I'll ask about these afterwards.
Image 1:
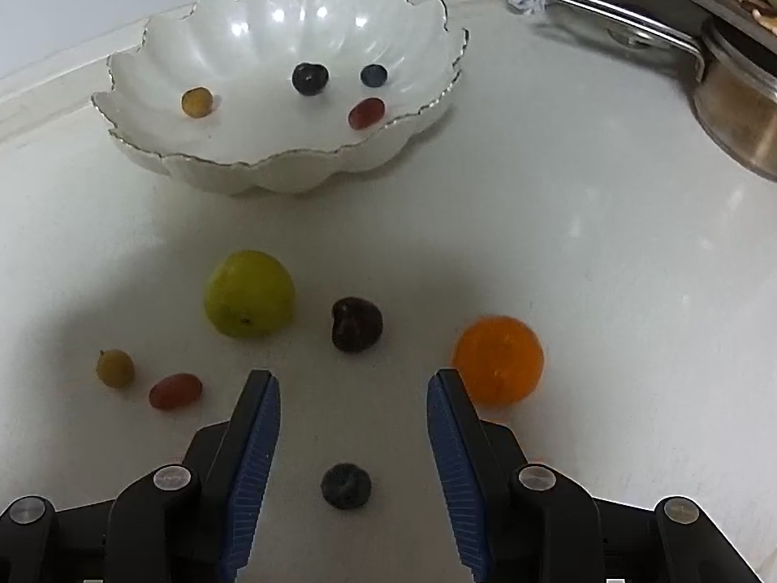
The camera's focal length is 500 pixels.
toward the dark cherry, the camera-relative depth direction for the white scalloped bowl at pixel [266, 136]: closer
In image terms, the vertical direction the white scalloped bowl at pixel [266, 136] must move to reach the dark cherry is down.
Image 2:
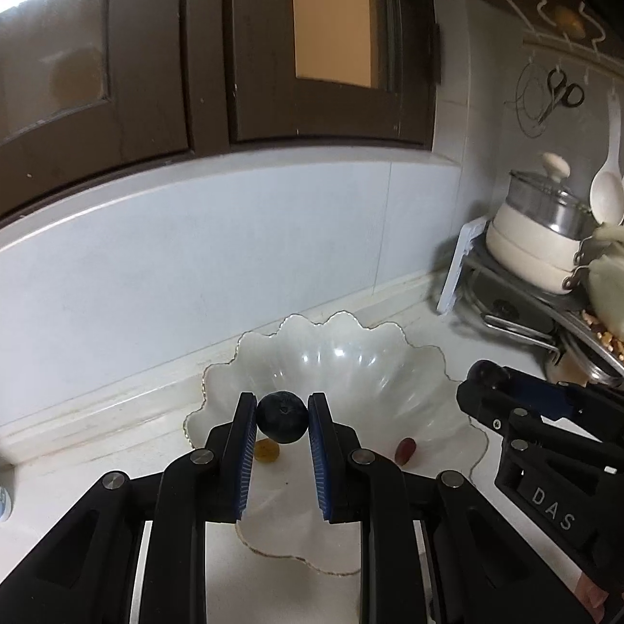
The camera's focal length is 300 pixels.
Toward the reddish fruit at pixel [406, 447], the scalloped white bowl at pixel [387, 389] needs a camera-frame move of 3 millimetres to the right, 50 millimetres down and 63 millimetres back.
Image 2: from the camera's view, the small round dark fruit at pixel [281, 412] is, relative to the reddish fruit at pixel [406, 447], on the left.
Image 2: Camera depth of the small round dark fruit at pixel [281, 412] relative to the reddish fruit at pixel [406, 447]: closer.
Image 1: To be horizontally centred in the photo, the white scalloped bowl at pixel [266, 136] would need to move right.
